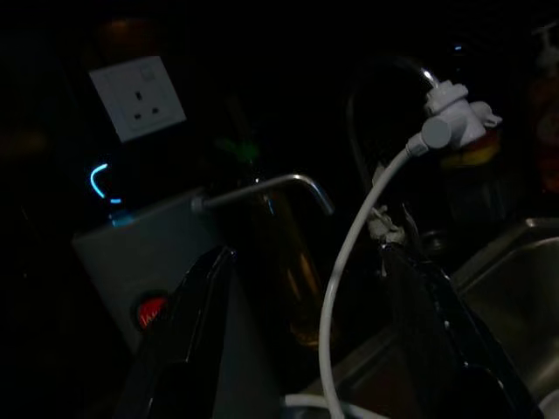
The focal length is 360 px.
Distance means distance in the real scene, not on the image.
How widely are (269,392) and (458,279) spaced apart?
0.317 m

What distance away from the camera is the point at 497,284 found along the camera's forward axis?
0.519 metres

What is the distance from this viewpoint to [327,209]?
10.59 inches

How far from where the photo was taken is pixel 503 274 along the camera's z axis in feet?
1.722

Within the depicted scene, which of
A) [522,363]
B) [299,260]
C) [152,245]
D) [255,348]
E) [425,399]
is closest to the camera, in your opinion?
[425,399]

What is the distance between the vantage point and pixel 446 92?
0.322 metres

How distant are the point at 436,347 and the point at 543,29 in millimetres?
679

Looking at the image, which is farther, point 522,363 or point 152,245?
point 522,363

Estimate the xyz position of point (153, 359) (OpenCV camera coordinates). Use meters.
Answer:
(-0.024, 0.028, 0.066)

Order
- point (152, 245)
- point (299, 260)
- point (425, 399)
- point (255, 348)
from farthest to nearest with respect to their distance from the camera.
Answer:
point (299, 260)
point (255, 348)
point (152, 245)
point (425, 399)

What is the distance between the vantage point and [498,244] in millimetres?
553

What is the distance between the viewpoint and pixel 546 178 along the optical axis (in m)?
0.595

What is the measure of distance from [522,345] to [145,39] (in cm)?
66.2

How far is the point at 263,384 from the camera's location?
13.44 inches

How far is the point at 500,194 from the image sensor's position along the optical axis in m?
0.587

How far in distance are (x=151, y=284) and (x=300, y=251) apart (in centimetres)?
18.7

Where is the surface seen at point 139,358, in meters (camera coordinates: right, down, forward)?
(-0.027, 0.029, 0.067)

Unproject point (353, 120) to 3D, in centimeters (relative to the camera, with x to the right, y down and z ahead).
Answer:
(9.1, -11.2, 46.7)

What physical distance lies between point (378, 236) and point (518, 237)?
0.811ft

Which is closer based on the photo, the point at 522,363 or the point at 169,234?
the point at 169,234

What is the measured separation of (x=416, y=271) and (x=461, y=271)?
491mm

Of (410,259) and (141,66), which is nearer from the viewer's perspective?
(410,259)

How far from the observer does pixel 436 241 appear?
57.0 centimetres
